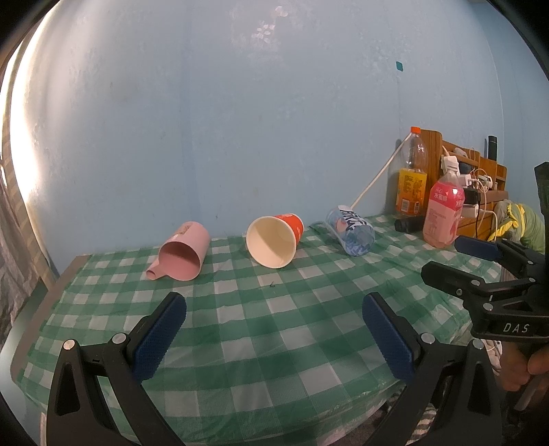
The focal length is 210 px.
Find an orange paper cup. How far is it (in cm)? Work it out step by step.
Pixel: (271, 237)
Endpoints: (273, 216), (278, 268)
Apparent span = sqrt((278 - 273)^2 + (268 - 216)^2) = 52 px
True span: about 9.0 cm
Depth = focal length * true span / apparent span = 210 * 9.0 / 52 = 36.3 cm
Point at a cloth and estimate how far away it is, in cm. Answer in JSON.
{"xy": [273, 356], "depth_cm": 19.8}
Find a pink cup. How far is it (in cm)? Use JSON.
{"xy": [182, 254], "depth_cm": 34.5}
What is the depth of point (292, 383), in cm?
16.7
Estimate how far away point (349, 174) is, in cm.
49.6
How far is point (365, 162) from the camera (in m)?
0.494
